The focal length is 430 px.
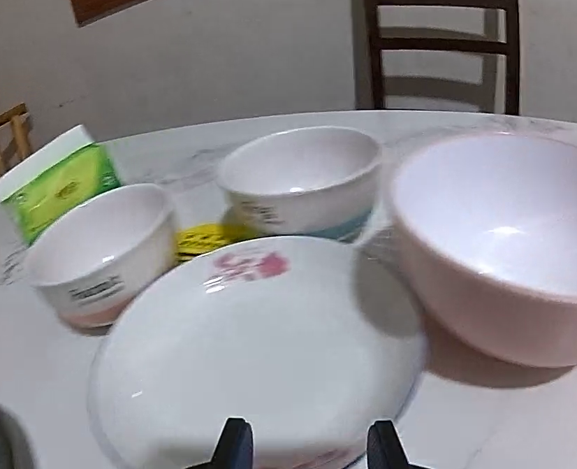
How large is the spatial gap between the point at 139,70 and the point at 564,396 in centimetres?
130.4

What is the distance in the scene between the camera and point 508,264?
0.805 ft

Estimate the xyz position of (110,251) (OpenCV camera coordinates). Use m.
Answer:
(-0.142, 0.010, 0.323)

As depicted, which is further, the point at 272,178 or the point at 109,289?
the point at 272,178

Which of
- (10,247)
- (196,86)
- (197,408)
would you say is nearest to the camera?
(197,408)

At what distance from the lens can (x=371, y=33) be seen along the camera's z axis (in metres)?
0.90

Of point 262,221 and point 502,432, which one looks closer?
point 502,432

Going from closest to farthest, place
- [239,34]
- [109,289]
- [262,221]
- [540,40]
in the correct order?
[109,289], [262,221], [540,40], [239,34]

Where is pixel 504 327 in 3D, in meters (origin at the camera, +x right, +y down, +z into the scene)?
(0.082, 0.033, 0.145)

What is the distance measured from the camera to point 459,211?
0.23m

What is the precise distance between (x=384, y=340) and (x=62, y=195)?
0.39 meters

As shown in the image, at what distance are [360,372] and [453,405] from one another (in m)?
0.05

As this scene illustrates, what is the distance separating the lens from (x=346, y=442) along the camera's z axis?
17.2 centimetres

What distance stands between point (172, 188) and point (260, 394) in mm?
297

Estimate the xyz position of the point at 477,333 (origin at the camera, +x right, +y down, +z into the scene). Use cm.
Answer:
(7.8, 3.8, 16.1)

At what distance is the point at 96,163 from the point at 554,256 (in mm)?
460

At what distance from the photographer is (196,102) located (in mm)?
1203

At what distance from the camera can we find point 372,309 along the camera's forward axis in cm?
22.5

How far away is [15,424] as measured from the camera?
0.717ft

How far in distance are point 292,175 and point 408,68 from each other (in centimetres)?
83.5

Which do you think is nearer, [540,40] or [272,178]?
[272,178]

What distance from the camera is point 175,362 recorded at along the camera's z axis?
9.42 inches

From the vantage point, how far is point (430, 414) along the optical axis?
180 mm
